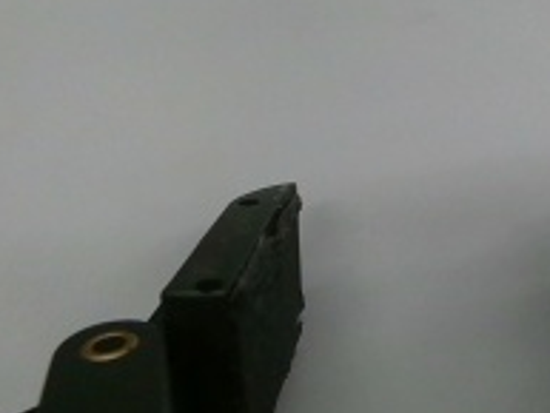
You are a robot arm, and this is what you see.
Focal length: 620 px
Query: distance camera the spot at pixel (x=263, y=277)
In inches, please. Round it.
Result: around 3 inches
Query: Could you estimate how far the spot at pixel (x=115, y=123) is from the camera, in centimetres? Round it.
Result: around 15 centimetres
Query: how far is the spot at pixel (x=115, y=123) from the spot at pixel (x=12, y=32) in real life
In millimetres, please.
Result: around 46 millimetres
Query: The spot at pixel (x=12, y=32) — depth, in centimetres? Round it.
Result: around 17 centimetres
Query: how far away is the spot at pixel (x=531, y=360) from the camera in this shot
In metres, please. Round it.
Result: around 0.10 metres
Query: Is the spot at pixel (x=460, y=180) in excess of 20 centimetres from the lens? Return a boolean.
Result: false
